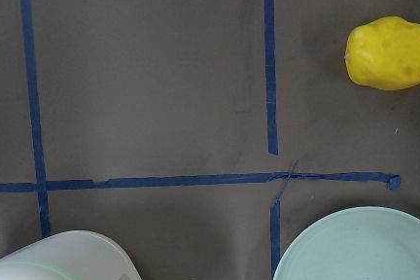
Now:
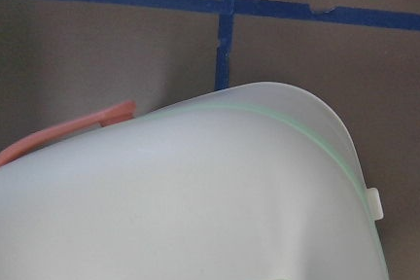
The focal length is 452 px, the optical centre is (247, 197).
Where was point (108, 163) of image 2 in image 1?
out of view
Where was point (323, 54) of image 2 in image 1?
[107, 207]
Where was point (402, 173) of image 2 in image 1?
[173, 271]
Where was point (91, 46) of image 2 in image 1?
out of view
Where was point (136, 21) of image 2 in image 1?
out of view
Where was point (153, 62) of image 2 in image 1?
out of view
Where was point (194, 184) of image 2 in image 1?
out of view
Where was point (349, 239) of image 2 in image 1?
out of view
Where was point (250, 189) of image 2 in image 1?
out of view
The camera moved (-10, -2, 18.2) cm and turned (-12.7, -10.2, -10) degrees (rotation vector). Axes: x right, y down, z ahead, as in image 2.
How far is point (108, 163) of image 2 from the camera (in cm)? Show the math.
Match in image 1: out of view, so can't triangulate
Depth ≈ 15.4 cm
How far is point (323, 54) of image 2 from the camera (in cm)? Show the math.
Match in image 1: (107, 207)
Lens distortion: small
Without the rotation = (107, 207) rotated by (12.7, 10.2, 10) degrees = (198, 90)
Shift in x = 198 - 323 = -125 px
Pixels from centre = 198 - 247 = -49 px
Depth = (focal length * move right - pixels from centre * move ahead) / shift = (452 * (-10) - (-49) * 18.2) / (-125) = (-4520 - (-891.8)) / (-125) = -3628.2 / (-125) = 29.0 cm
